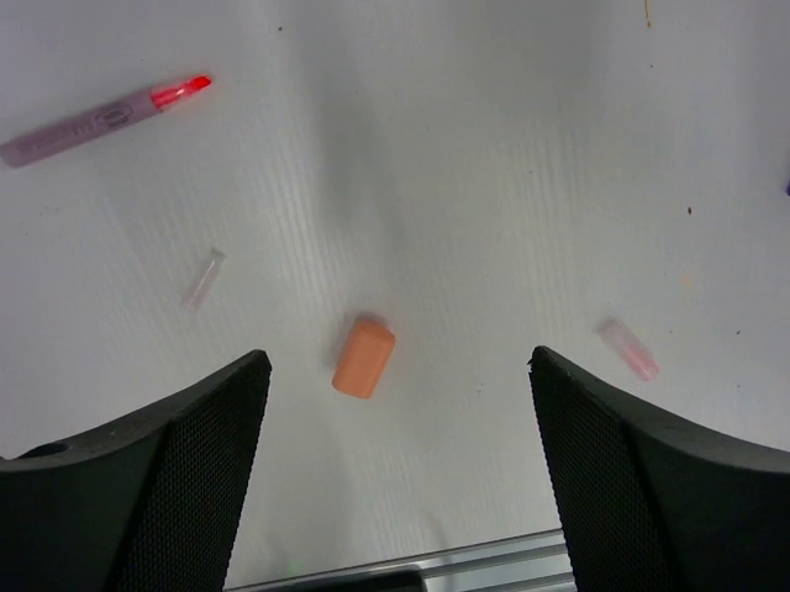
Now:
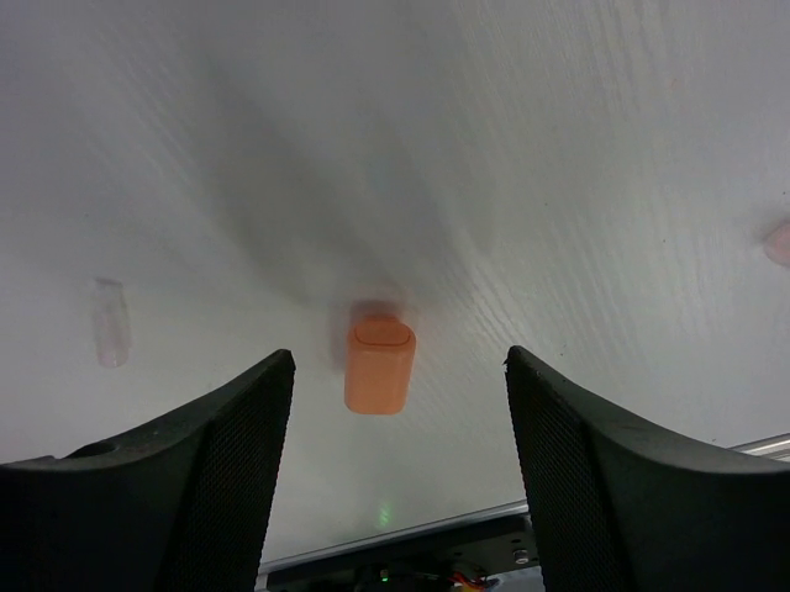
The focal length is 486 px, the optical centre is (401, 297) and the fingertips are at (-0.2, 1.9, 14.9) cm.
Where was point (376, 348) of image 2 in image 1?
[369, 333]
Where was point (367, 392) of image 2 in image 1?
[353, 371]
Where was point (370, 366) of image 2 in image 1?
[362, 348]
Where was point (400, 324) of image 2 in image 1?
[386, 330]
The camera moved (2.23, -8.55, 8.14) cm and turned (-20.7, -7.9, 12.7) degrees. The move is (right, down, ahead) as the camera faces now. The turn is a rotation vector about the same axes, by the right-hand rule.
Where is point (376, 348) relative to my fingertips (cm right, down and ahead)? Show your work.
Same point in image 1: (369, 333)
Lens distortion: small
With the camera's turn undone = (369, 333) rotated by (20.7, 7.9, -12.7) degrees = (425, 153)
Disparity in y = 153 - 348 = -195 px
Pixels from centre = 153 - 297 = -144 px
Depth = (focal length * move down - pixels from centre * move ahead) / disparity = (486 * (-8.55) - (-144) * 8.14) / (-195) = (-4155.3 - (-1172.16)) / (-195) = -2983.14 / (-195) = 15.3 cm
Right of the camera = (x - centre x) * depth / focal length = (376 - 401) * 15.3 / 486 = -0.8 cm
Down from the camera = (y - centre y) * depth / focal length = (348 - 297) * 15.3 / 486 = 1.6 cm
From the fingertips = (right, down, depth) - fingertips = (-0.8, 1.6, 15.3) - (-0.2, 1.9, 14.9) = (-0.6, -0.3, 0.4) cm
Between the fingers? yes
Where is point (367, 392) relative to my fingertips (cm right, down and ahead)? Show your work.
Same point in image 1: (353, 371)
Lens distortion: small
With the camera's turn undone = (353, 371) rotated by (20.7, 7.9, -12.7) degrees = (418, 196)
Disparity in y = 196 - 392 = -196 px
Pixels from centre = 196 - 297 = -101 px
Depth = (focal length * move down - pixels from centre * move ahead) / disparity = (486 * (-8.55) - (-101) * 8.14) / (-196) = (-4155.3 - (-822.14)) / (-196) = -3333.16 / (-196) = 17.0 cm
Right of the camera = (x - centre x) * depth / focal length = (367 - 401) * 17.0 / 486 = -1.2 cm
Down from the camera = (y - centre y) * depth / focal length = (392 - 297) * 17.0 / 486 = 3.3 cm
From the fingertips = (right, down, depth) - fingertips = (-1.2, 3.3, 17.0) - (-0.2, 1.9, 14.9) = (-1.0, 1.4, 2.1) cm
Between the fingers? no
